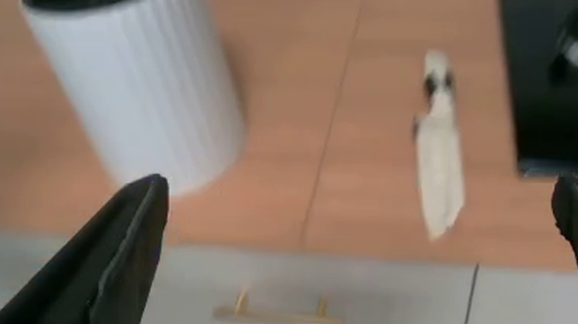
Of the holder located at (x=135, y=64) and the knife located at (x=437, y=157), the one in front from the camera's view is the holder.
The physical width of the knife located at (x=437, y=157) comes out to 1.7 inches.
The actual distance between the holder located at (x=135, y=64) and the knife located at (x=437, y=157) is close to 11.2 inches.
